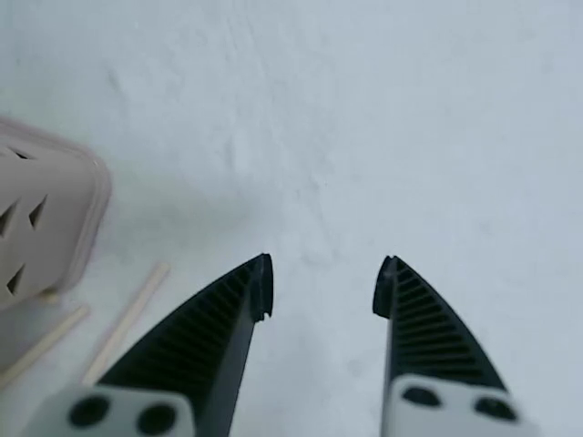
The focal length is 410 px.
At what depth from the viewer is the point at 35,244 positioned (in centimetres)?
15.4

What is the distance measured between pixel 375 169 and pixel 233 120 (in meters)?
0.07

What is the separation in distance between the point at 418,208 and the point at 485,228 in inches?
1.30

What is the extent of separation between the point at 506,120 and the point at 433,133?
0.113 ft

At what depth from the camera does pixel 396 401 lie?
0.248 feet

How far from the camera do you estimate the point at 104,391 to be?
0.08 meters

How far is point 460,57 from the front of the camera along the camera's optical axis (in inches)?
7.53

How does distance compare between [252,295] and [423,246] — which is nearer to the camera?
[252,295]

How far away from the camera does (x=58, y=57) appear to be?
0.19 m

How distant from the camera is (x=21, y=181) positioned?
0.457 feet

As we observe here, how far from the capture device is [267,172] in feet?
0.64

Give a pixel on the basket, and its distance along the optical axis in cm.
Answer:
(41, 219), 15.4 cm

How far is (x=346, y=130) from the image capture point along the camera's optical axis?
0.638 ft

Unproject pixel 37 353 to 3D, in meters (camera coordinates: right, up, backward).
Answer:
(-0.130, -0.067, -0.204)

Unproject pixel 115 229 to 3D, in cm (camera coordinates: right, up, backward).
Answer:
(-8.9, -0.5, -19.9)

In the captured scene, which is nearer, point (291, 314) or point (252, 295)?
point (252, 295)

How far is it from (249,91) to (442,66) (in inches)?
3.57
